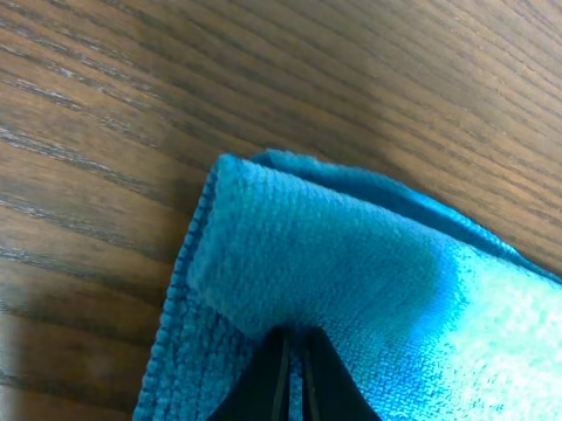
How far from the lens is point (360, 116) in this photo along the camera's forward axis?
0.115 metres

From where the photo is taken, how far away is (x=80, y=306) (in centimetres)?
8.2

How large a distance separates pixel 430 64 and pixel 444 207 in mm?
49

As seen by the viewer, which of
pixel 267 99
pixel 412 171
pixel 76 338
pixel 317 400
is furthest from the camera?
pixel 412 171

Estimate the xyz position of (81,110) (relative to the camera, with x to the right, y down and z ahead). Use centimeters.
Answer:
(-4.3, -2.2, 8.4)

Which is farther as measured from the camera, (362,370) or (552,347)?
(552,347)

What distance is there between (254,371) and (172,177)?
0.048 m

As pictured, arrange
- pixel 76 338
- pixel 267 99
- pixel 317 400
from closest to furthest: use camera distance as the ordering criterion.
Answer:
pixel 317 400 → pixel 76 338 → pixel 267 99

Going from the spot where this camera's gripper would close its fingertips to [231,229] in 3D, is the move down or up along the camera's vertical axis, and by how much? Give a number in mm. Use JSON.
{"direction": "up", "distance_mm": 30}

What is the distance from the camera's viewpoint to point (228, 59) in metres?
0.098

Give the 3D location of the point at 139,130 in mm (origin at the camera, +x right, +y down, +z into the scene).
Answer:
(-33, -19, 89)

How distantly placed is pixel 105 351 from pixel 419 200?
0.311 feet

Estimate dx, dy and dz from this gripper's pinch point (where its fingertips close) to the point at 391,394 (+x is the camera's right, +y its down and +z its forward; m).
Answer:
(0.029, 0.018, 0.010)

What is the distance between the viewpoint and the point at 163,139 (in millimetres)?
91

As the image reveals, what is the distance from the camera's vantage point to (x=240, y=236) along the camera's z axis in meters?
0.085

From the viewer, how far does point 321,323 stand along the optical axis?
0.095 m

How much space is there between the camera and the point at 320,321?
0.094m

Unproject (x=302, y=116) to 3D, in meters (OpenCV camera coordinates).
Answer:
(0.006, -0.026, 0.106)

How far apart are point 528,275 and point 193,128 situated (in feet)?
0.369

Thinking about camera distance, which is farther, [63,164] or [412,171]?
[412,171]

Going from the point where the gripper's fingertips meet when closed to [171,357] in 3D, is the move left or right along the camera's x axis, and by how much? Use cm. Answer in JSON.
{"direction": "left", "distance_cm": 2.7}

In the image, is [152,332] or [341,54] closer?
[152,332]

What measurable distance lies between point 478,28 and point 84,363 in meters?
0.163

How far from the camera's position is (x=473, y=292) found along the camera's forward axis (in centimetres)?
10.8

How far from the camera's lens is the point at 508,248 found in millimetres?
133

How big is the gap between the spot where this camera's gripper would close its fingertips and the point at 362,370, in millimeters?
22

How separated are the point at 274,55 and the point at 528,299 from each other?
0.108m
